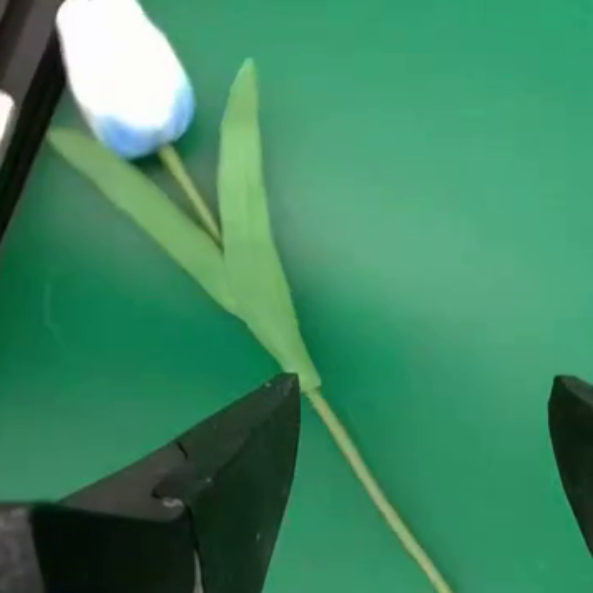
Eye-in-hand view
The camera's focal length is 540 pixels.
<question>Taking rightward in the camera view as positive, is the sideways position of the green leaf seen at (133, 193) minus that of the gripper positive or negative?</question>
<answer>negative</answer>
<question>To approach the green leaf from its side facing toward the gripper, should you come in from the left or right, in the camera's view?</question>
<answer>right</answer>
